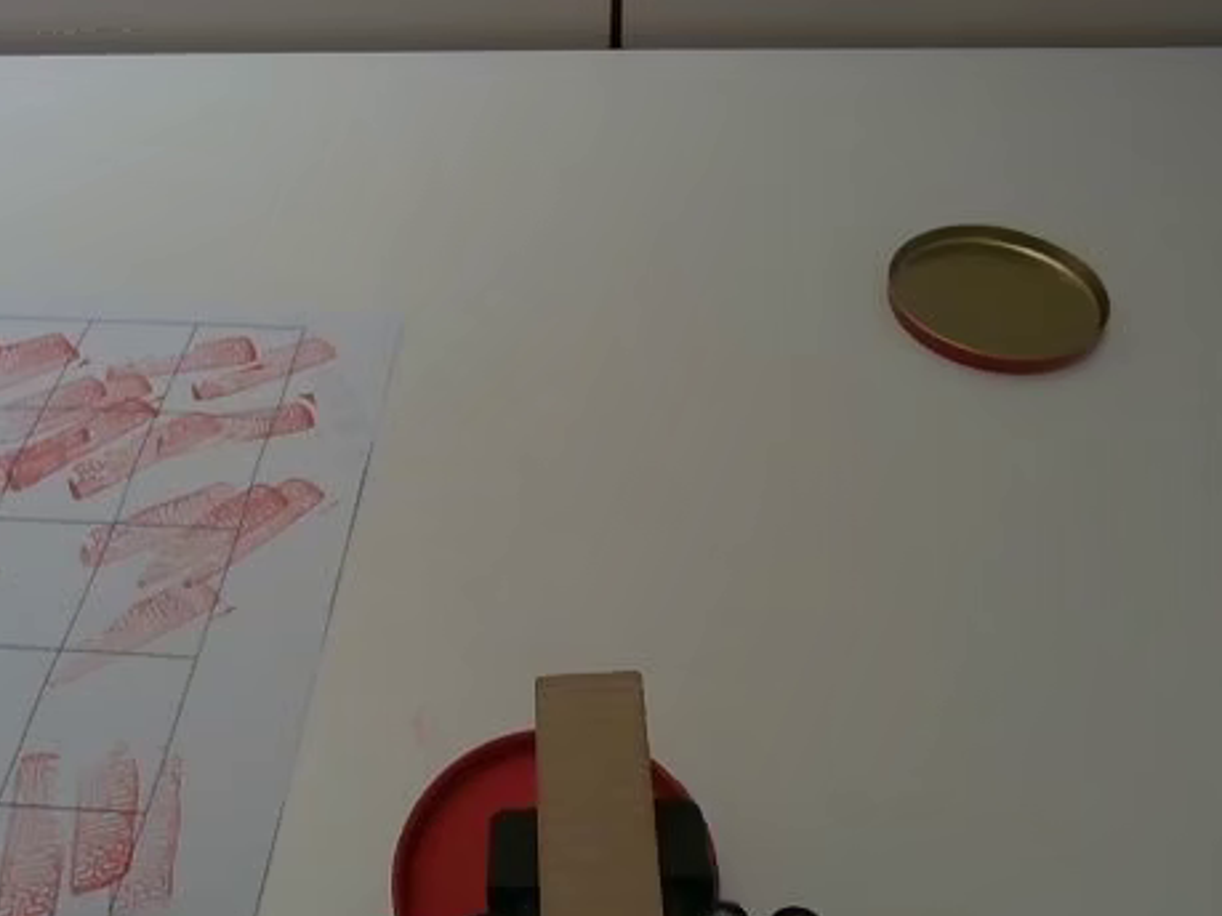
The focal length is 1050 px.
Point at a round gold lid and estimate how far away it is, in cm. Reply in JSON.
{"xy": [997, 296], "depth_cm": 32.3}
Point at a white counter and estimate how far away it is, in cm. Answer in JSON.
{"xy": [837, 621], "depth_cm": 25.8}
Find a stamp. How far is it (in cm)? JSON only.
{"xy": [595, 848], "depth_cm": 16.0}
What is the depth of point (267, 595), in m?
0.259
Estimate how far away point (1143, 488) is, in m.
0.284
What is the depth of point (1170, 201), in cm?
35.7
